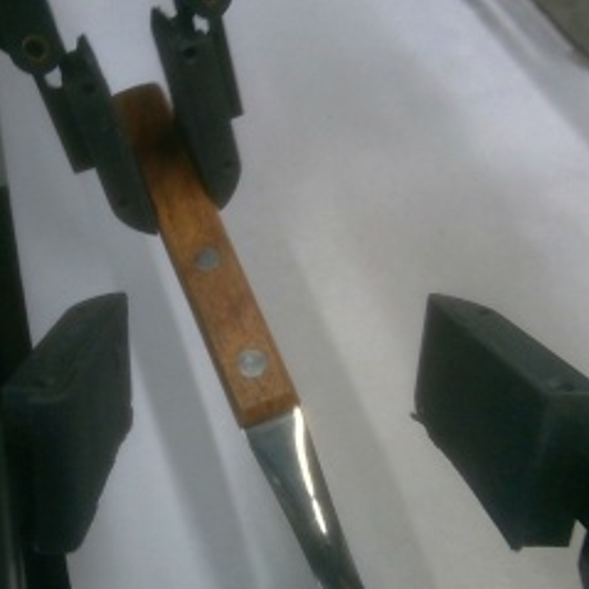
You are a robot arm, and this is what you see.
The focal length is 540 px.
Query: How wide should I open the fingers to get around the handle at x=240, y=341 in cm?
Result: 1.3
